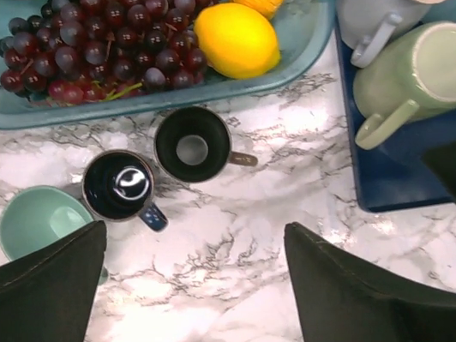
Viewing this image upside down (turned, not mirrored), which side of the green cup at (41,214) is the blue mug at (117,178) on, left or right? left
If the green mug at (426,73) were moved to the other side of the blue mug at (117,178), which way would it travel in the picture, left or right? left
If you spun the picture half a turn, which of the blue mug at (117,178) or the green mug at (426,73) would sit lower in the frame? the green mug
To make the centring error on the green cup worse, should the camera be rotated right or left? right
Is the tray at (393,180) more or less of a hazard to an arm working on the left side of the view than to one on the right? less
